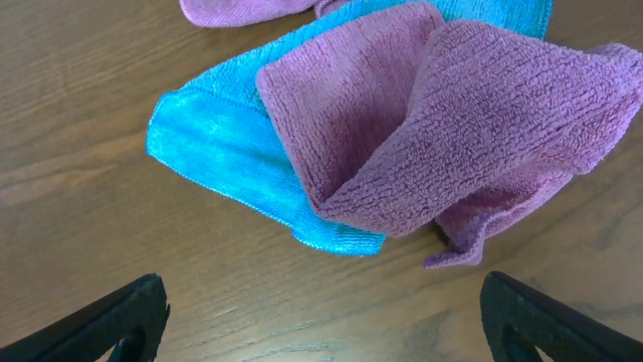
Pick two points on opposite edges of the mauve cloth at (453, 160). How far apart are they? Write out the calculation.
Real size ≈ 11.2 cm
Opposite edges: (448, 25), (458, 264)
Apparent size = √((458 - 448)² + (264 - 25)²) = 239 px
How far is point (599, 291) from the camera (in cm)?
19.2
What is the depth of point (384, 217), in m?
0.160
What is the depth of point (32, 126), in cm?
27.2
